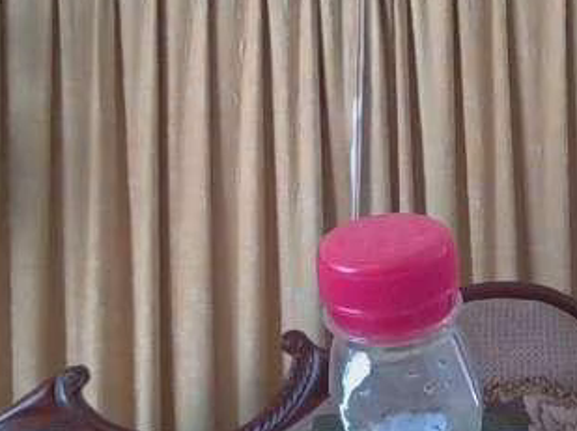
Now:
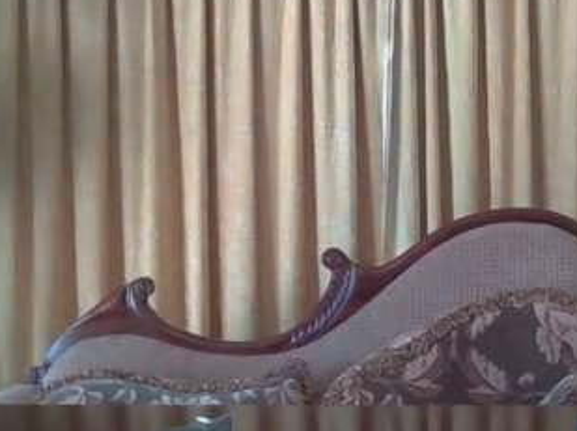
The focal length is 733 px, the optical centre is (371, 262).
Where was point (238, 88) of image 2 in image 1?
[192, 149]
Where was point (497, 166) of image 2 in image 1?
[478, 233]
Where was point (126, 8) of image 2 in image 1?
[71, 64]
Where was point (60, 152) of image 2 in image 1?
out of view
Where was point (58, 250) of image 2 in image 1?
out of view
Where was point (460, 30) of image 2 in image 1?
[434, 86]
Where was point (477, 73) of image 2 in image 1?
[453, 131]
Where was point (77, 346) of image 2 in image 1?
out of view
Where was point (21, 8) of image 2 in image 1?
out of view
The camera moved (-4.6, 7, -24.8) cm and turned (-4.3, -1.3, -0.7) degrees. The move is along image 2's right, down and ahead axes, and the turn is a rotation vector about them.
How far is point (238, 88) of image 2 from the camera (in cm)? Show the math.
Same point in image 1: (192, 149)
Lens distortion: small
Without the rotation = (192, 149) rotated by (4.3, 1.3, 0.7) degrees = (209, 91)
Parallax in x = 209 - 238 = -29 px
Pixels from centre = 209 - 371 = -162 px
Depth = (focal length × move right - pixels from centre × move ahead) / parallax = (733 × (-4.6) - (-162) × (-24.8)) / (-29) = (-3371.8 - 4017.6) / (-29) = -7389.4 / (-29) = 254.8 cm
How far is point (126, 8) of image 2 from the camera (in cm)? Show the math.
Same point in image 1: (71, 64)
Lens distortion: small
Without the rotation = (71, 64) rotated by (4.3, 1.3, 0.7) degrees = (86, 2)
Parallax in x = 86 - 126 = -40 px
Pixels from centre = 86 - 371 = -285 px
Depth = (focal length × move right - pixels from centre × move ahead) / parallax = (733 × (-4.6) - (-285) × (-24.8)) / (-40) = (-3371.8 - 7068) / (-40) = -10439.8 / (-40) = 261.0 cm
